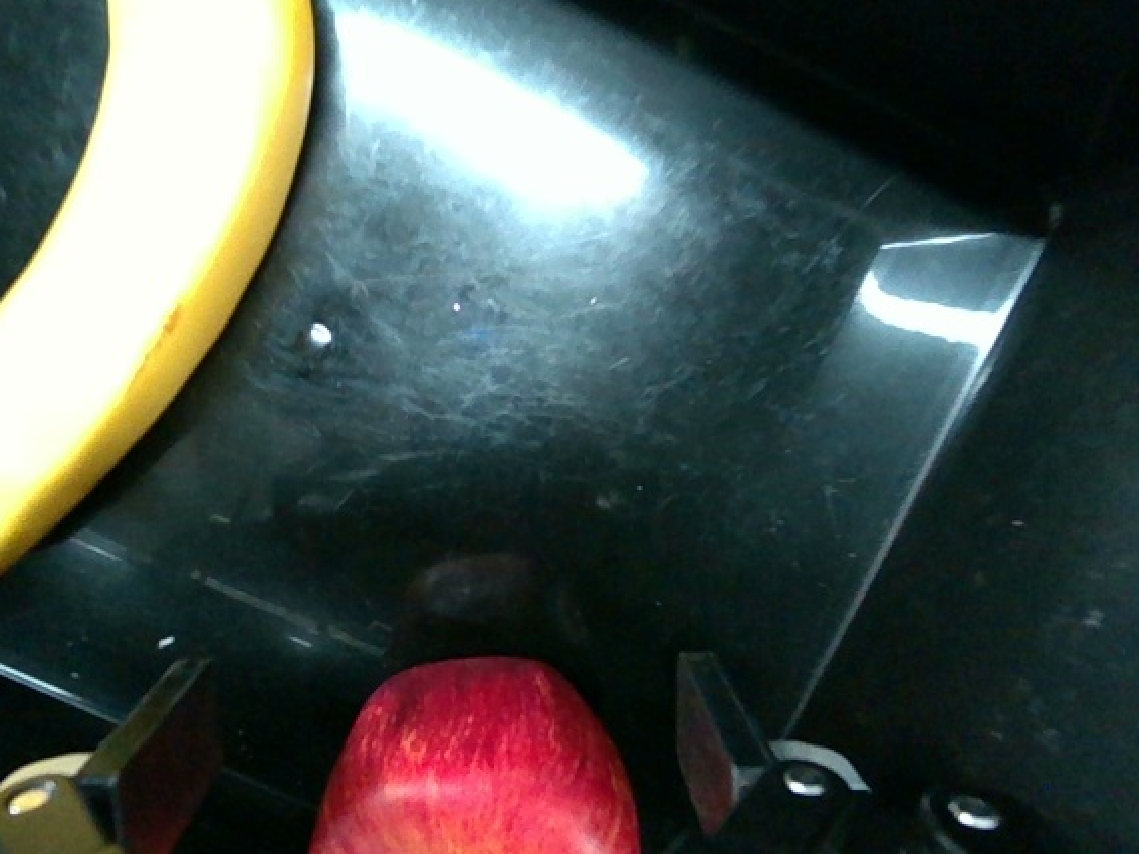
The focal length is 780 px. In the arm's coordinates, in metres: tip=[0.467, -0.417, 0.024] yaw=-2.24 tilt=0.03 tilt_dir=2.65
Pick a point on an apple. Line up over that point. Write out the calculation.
Apple: pixel (477, 764)
Going straight down, the gripper lands at: (453, 672)
Offset right in the image: about 0.005 m
Offset up in the image: about -0.008 m
Image right, in the arm's axes = (cos(yaw), sin(yaw)) = (cos(-2.24), sin(-2.24)) = (-0.620, -0.784)
Image up, in the arm's axes = (-sin(yaw), cos(yaw)) = (0.784, -0.620)
Move = offset right * image right + offset up * image up = 0.005 * (-0.620, -0.784) + (-0.008) * (0.784, -0.620) = (-0.009, 0.001) m
Target = tip + move = (0.467, -0.417) + (-0.009, 0.001) = (0.458, -0.416) m
Length of the move = sqrt((-0.009)^2 + 0.001^2) = 0.009 m
Lined up before moving (within 0.02 m)? 0.009 < 0.02, so yes
